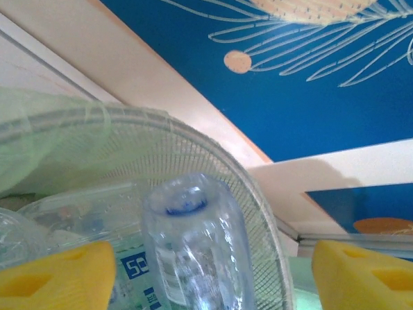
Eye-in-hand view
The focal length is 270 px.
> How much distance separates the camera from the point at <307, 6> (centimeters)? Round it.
26 centimeters.
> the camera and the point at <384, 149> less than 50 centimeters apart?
Yes.
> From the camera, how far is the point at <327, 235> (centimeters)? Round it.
76 centimeters.
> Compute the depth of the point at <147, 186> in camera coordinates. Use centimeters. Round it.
24 centimeters.
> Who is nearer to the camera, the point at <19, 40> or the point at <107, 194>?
The point at <107, 194>.
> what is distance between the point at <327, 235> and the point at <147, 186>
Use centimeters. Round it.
68 centimeters.
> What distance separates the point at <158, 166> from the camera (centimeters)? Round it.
21 centimeters.
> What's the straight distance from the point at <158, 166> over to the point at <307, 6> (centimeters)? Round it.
21 centimeters.
